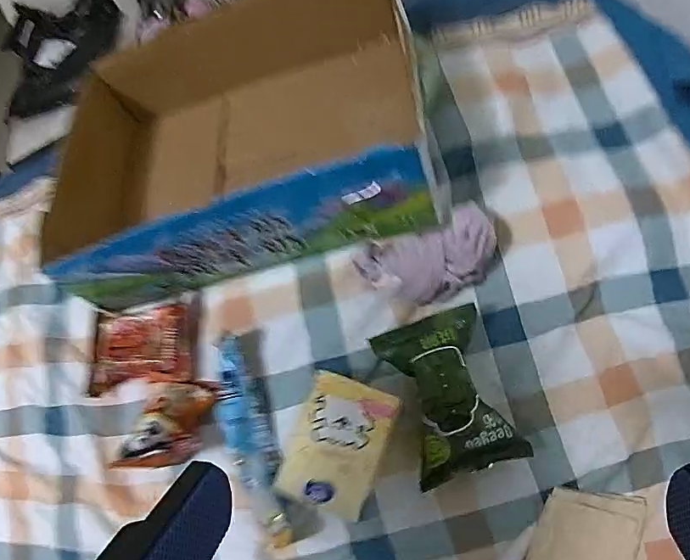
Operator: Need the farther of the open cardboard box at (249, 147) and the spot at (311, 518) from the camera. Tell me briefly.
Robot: I'd go with the open cardboard box at (249, 147).
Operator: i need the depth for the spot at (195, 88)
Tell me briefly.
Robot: Around 56.0 centimeters.
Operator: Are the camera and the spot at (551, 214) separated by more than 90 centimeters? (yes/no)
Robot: No.
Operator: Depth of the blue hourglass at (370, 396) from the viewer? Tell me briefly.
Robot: I don't see the blue hourglass anywhere in the frame.
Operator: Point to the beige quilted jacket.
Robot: No beige quilted jacket in view, so I can't say.
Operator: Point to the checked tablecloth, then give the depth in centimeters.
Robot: (622, 282), 38.4 centimeters
